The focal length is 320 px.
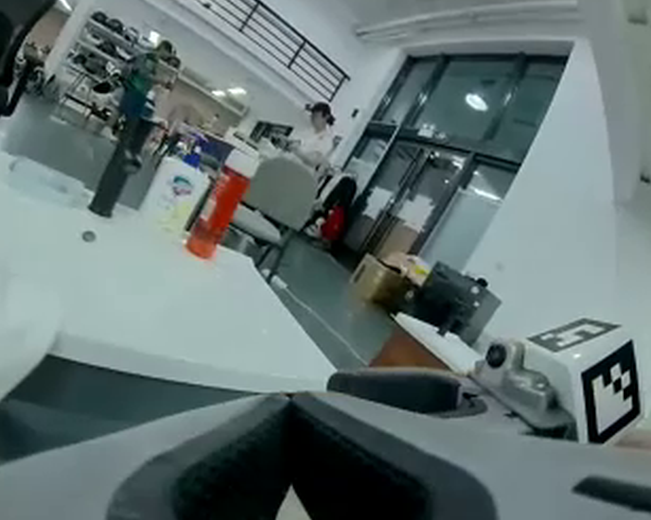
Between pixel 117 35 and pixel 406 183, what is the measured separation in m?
5.60

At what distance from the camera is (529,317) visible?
3.04 metres

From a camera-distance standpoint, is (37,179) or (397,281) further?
(397,281)

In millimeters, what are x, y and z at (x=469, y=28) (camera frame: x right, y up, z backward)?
(2608, 3904, -4590)

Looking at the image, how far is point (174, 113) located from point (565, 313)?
6.52 m

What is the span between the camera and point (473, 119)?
462.5cm

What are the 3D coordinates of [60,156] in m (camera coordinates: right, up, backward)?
(-2.310, 0.895, -2.154)

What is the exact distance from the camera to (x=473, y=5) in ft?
14.26

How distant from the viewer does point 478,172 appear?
14.252ft

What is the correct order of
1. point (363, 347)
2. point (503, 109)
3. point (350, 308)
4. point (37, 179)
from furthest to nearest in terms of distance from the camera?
1. point (503, 109)
2. point (350, 308)
3. point (363, 347)
4. point (37, 179)

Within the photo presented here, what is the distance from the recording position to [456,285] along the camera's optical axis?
2875 mm

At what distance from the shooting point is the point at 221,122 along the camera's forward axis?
568.5cm

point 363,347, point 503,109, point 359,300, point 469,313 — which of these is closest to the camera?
point 363,347

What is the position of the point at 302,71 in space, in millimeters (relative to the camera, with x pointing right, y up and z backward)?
(-406, 3893, -5950)

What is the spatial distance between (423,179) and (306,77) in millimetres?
3329

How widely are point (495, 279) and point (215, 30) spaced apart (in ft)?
19.65

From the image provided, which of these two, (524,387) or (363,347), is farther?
(363,347)

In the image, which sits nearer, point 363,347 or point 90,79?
point 363,347

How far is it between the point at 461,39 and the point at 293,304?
540.8 cm

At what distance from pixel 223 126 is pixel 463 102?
4.41m

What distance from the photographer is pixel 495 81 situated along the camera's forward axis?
4522 millimetres

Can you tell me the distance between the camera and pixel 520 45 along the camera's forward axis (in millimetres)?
4032

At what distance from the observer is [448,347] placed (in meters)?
1.30
